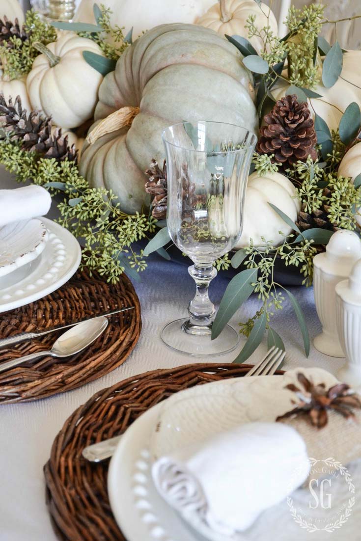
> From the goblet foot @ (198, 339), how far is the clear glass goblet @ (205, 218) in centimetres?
10.2
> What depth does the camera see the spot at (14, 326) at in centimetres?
69.2
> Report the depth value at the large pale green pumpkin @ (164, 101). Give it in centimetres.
82.0
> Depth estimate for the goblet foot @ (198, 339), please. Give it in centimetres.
70.8
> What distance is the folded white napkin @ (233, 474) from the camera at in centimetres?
46.0
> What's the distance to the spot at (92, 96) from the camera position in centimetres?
95.3
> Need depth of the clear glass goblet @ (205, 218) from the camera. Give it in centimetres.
67.8
